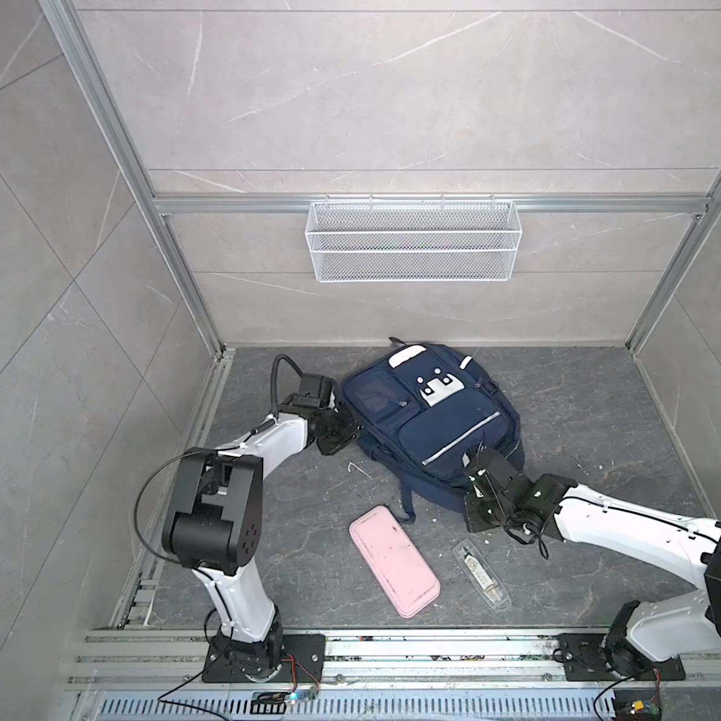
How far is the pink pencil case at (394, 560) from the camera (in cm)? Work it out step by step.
Real size ≈ 21.2 cm
Opposite edges: (363, 512), (425, 607)
Apparent size = √((425 − 363)² + (607 − 512)²) = 113 px
Focal length ≈ 440 px
Distance = focal length × real size / apparent size = 440 × 21.2 / 113 = 82.5 cm
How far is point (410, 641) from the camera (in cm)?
78.0
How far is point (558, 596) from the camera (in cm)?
82.0
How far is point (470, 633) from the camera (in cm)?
78.1
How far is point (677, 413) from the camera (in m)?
1.112
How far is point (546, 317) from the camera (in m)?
1.212
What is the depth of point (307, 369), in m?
1.180
